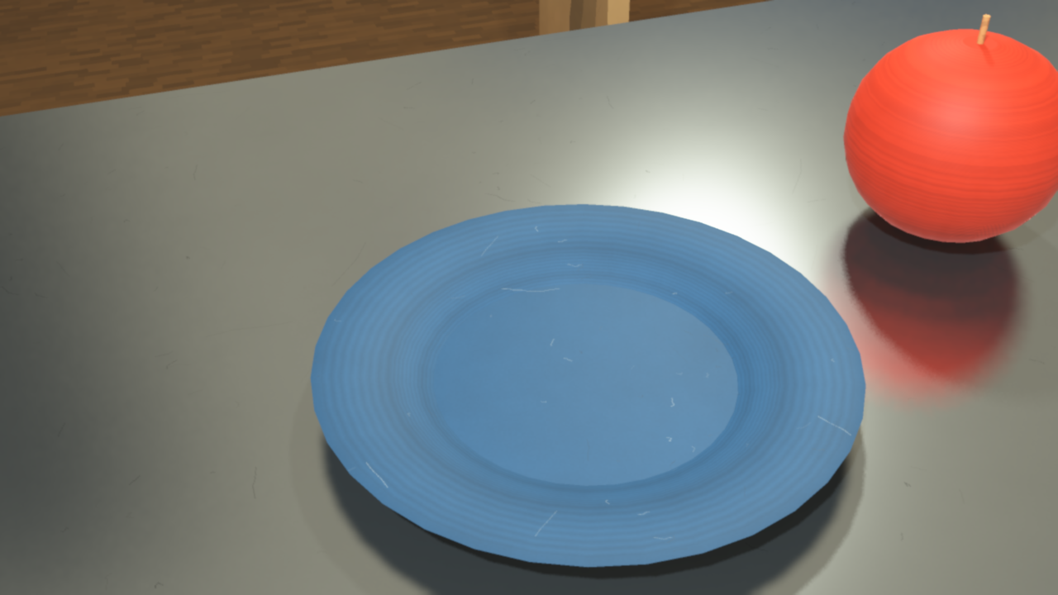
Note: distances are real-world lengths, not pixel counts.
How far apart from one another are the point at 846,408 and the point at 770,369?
3.1cm

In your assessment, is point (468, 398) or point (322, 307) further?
point (322, 307)

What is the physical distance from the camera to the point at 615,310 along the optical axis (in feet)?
1.295

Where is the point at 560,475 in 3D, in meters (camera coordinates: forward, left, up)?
(0.331, -0.009, -0.053)

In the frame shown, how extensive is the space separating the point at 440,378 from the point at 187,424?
0.270ft

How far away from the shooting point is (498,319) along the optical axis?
1.283ft

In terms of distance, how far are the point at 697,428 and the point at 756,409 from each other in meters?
0.020

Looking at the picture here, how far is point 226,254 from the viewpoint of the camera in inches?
17.01

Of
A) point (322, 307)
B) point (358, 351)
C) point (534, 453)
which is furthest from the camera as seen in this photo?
point (322, 307)

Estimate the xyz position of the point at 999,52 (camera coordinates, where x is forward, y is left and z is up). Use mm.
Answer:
(395, -168, 87)

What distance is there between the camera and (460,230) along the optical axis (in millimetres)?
418

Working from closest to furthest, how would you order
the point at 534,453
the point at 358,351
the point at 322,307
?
1. the point at 534,453
2. the point at 358,351
3. the point at 322,307

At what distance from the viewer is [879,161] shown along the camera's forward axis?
405mm

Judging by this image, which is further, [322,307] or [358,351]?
[322,307]

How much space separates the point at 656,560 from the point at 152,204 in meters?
0.277

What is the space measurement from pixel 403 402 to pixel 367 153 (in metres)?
0.177

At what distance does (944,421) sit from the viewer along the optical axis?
35.3cm

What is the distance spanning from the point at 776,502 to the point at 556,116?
0.261 meters

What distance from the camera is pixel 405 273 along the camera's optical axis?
39.9cm

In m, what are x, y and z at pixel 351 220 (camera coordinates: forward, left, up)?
(0.450, 0.072, 0.031)

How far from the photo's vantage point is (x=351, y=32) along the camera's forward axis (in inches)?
103.08

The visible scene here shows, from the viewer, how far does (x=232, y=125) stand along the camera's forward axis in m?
0.516

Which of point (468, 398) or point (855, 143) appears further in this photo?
point (855, 143)
